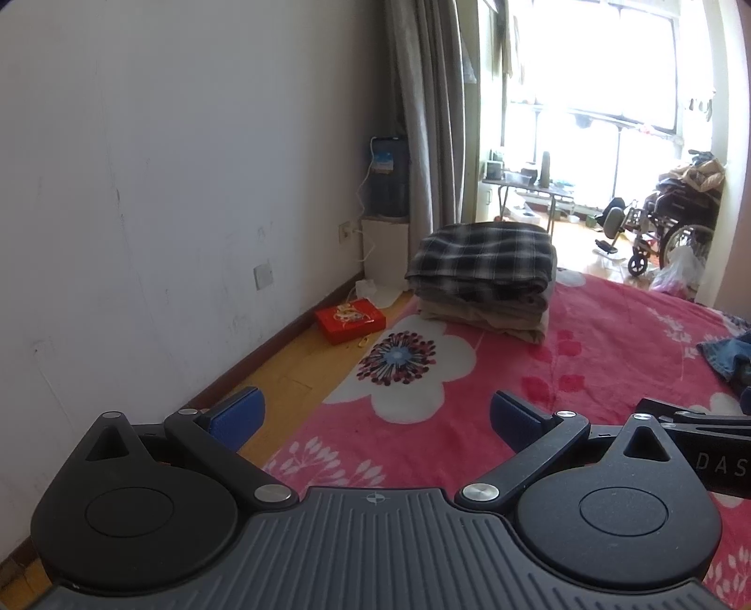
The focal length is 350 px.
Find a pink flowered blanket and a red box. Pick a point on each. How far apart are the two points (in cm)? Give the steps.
Pink flowered blanket: at (405, 420), depth ≈ 40.8 cm
Red box: at (358, 318), depth ≈ 139.3 cm
Difference in the image plane ≈ 14.5 cm
Depth difference = 139.3 - 40.8 = 98.5 cm
Distance = √(difference in the image plane² + depth difference²) = √(14.5² + 98.5²) = 99.6 cm
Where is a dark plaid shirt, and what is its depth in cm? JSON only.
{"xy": [481, 261], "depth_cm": 54.6}
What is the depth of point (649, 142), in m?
2.077
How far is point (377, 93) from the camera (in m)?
1.412
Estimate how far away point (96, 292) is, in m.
0.644
